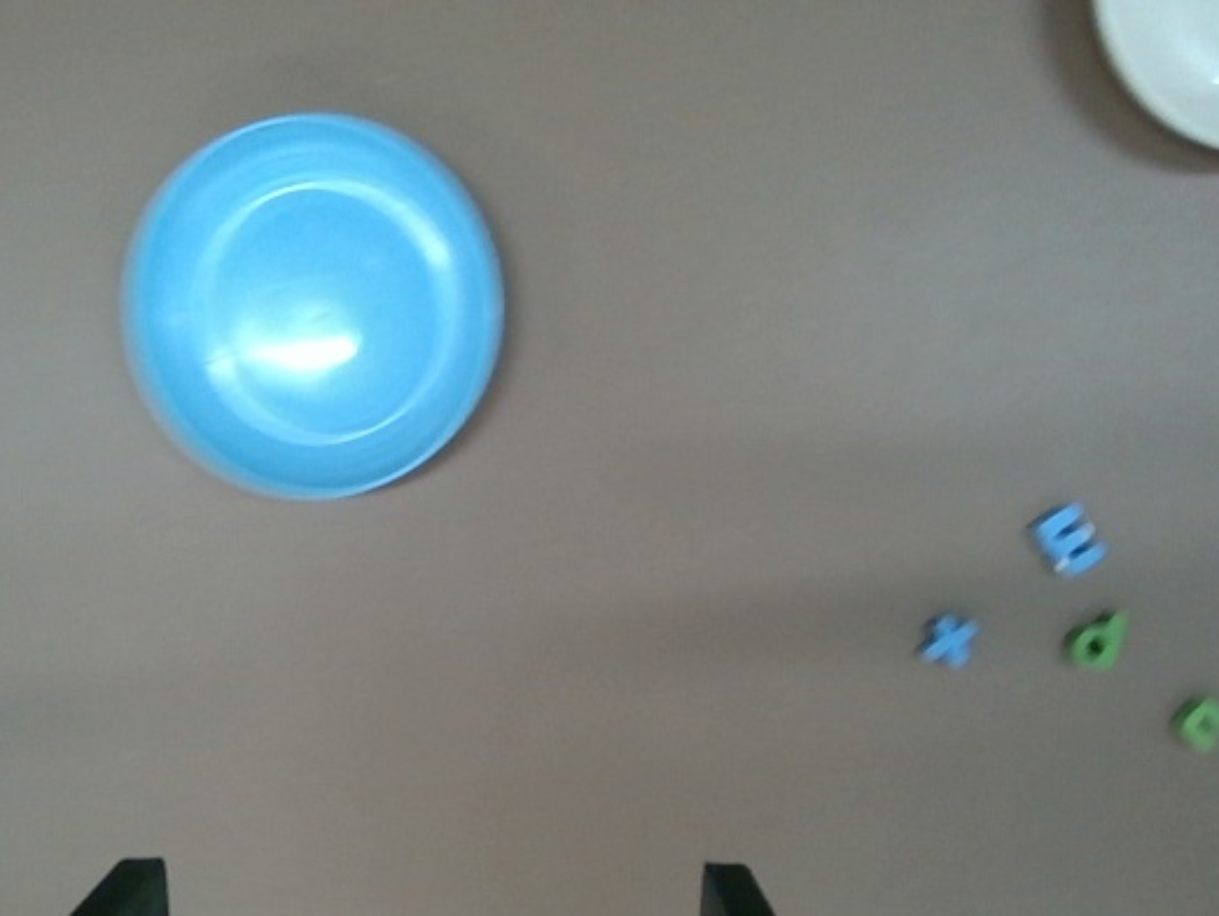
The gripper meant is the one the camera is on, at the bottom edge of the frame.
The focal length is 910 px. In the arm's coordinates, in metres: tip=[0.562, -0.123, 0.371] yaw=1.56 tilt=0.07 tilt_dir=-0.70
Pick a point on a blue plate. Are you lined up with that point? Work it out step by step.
Blue plate: at (314, 293)
Spot straight below the gripper: (502, 586)
Gap right in the picture: about -0.100 m
Gap up in the picture: about 0.167 m
Picture right, in the arm's axes = (cos(yaw), sin(yaw)) = (cos(1.56), sin(1.56)) = (0.011, 1.000)
Picture up, in the arm's axes = (-sin(yaw), cos(yaw)) = (-1.000, 0.011)
Move = gap right * picture right + gap up * picture up = -0.100 * (0.011, 1.000) + 0.167 * (-1.000, 0.011) = (-0.168, -0.098) m
New position = tip + move = (0.562, -0.123) + (-0.168, -0.098) = (0.394, -0.221) m
Distance to move = sqrt((-0.168)^2 + (-0.098)^2) = 0.194 m
Lined up (within 0.02 m)? 0.194 >= 0.02, so no
